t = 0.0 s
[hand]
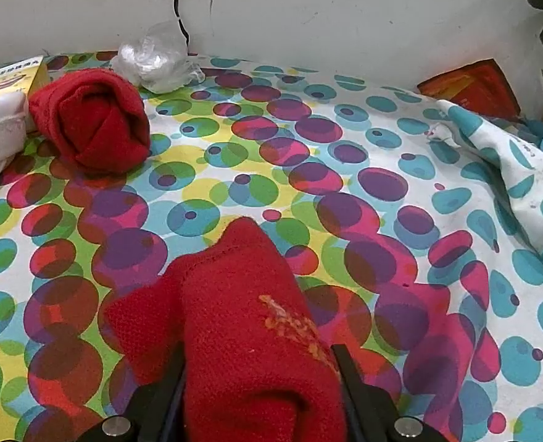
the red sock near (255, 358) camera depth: 3.0 in
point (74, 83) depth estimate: 6.3 in
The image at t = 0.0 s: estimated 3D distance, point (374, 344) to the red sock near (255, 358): 2.9 in
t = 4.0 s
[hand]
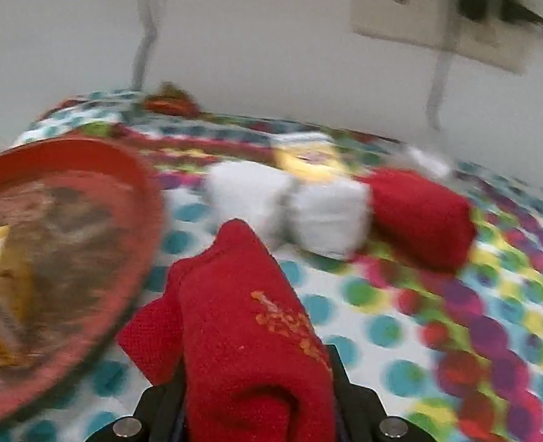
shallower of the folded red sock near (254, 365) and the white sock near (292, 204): The folded red sock
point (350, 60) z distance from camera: 14.5 in
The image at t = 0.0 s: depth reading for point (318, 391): 2.8 in
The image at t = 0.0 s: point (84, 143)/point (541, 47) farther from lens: Point (541, 47)
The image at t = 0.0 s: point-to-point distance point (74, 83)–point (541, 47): 13.6 in
